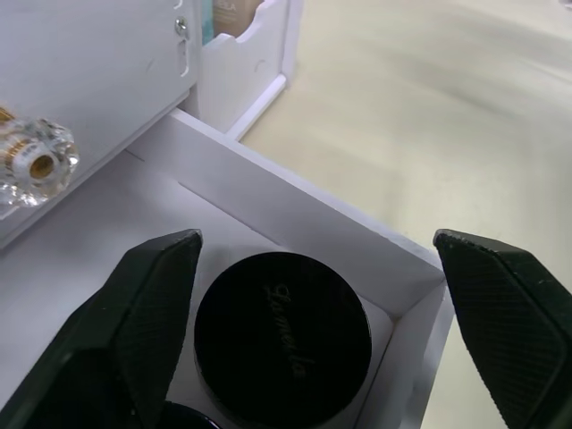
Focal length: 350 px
the compact located at (281, 334) distance from lens: 9 centimetres
farther from viewpoint the surface at (332, 149) vs the surface at (221, 37): the surface at (332, 149)
the surface at (437, 235) distance from lens: 9 centimetres
camera range to the surface at (16, 29): 7 centimetres
the surface at (430, 356) depth: 10 centimetres
nearer item, the surface at (421, 332) vs the surface at (474, 256): the surface at (474, 256)
